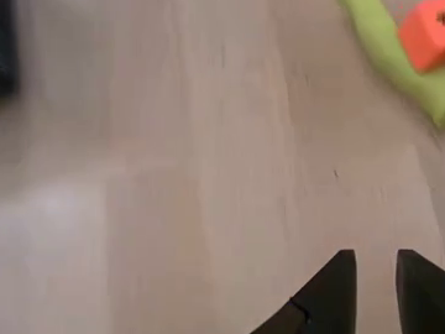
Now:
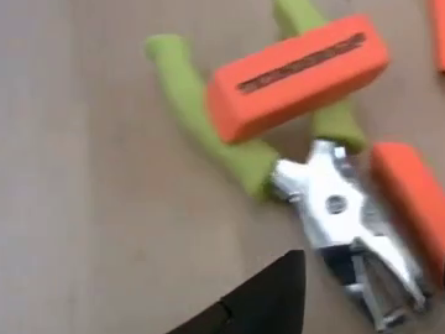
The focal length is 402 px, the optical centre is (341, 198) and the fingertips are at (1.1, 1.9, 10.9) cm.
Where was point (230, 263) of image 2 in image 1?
[414, 182]
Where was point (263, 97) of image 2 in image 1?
out of view
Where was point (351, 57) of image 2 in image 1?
out of view
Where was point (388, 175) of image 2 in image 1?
out of view
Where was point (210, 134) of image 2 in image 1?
[403, 65]
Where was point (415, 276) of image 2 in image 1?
out of view
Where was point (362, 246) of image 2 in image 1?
out of view
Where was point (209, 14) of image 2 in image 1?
out of view
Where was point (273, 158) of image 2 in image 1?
out of view
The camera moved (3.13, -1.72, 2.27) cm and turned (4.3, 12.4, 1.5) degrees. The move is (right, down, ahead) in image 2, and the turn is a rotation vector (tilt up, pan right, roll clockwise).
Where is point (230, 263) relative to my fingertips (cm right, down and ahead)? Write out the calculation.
In image 1: (414, 182)
Lens distortion: small
Without the rotation = (414, 182) rotated by (-4.3, -12.4, -1.5) degrees = (326, 212)
Disparity in x = 326 − 230 = 96 px
Pixels from centre = 326 − 341 = -15 px
Depth = (focal length × move right − pixels from centre × move ahead) / disparity = (402 × 3.13 − (-15) × 2.27) / 96 = (1258.26 − (-34.05)) / 96 = 1292.31 / 96 = 13.5 cm
Right of the camera = (x − centre x) × depth / focal length = (230 − 341) × 13.5 / 402 = -3.7 cm
Down from the camera = (y − centre y) × depth / focal length = (263 − 198) × 13.5 / 402 = 2.2 cm
From the fingertips = (right, down, depth) − fingertips = (-3.7, 2.2, 13.5) − (1.1, 1.9, 10.9) = (-4.8, 0.3, 2.6) cm
Between the fingers? no
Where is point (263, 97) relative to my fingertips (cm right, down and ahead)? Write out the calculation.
In image 1: out of view, so can't triangulate
Depth ≈ 11.8 cm
Right of the camera = (x − centre x) × depth / focal length = (263 − 341) × 11.8 / 402 = -2.3 cm
Down from the camera = (y − centre y) × depth / focal length = (97 − 198) × 11.8 / 402 = -3.0 cm
From the fingertips = (right, down, depth) − fingertips = (-2.3, -3.0, 11.8) − (1.1, 1.9, 10.9) = (-3.4, -4.9, 0.9) cm
Between the fingers? no
